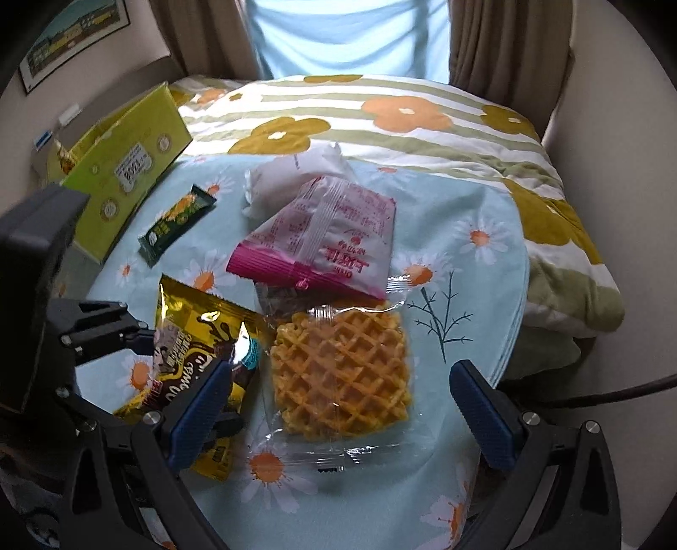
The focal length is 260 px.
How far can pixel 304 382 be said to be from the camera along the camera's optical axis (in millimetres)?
127

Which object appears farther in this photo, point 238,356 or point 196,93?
point 196,93

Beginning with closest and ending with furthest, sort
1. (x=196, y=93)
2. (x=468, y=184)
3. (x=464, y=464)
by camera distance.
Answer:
(x=464, y=464) → (x=468, y=184) → (x=196, y=93)

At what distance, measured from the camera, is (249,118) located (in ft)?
2.292

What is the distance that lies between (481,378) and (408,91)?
3.082 ft

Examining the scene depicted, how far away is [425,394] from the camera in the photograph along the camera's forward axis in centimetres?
13.6

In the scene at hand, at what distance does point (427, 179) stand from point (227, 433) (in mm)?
262

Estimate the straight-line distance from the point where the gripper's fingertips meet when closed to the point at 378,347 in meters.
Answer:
0.020

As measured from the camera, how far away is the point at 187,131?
0.924 feet

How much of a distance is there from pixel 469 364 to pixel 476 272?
0.100m

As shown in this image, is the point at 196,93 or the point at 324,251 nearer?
the point at 324,251

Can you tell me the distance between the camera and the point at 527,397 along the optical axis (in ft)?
1.305

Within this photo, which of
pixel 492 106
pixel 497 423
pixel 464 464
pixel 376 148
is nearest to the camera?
pixel 497 423

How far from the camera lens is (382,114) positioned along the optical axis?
612mm

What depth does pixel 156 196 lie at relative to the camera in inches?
10.29

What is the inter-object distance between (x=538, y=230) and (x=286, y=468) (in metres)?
0.452

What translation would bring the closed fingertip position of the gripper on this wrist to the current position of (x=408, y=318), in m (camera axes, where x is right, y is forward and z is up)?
(0.043, 0.032, 0.017)

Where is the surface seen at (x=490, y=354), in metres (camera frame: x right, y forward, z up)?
(0.092, 0.134, -0.040)

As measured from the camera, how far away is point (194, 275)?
0.195m

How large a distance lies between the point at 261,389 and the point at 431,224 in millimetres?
175

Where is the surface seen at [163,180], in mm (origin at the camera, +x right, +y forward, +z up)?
(-246, 279, 152)

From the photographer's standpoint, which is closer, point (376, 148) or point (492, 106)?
point (376, 148)

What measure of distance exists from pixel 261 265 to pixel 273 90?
1017 millimetres

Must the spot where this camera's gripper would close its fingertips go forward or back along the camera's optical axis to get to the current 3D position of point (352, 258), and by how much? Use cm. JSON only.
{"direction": "forward", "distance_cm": 2.2}

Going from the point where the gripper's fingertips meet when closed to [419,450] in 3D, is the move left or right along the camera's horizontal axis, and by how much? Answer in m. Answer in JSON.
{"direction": "right", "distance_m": 0.044}

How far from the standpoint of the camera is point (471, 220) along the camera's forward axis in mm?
196

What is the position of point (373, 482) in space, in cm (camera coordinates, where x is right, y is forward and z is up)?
(1.9, 11.4, -10.8)
